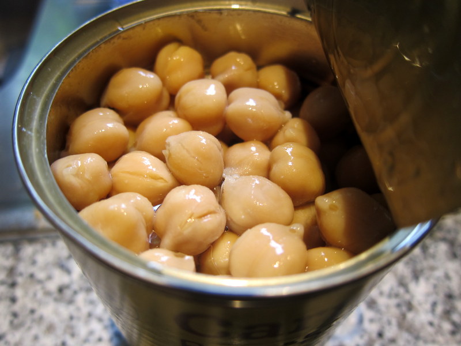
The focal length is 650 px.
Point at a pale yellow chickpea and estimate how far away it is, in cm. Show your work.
Location: (268, 251)
Opposite edges: (229, 260), (304, 244)
Apparent size = sqrt((304 - 229)^2 + (260 - 244)^2) = 77 px
Physical size: about 1.2 cm
Distance = focal length * physical size / apparent size = 650 * 1.2 / 77 = 10.1 cm
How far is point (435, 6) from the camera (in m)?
0.103
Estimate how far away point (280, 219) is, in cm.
11.4
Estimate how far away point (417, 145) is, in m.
0.101
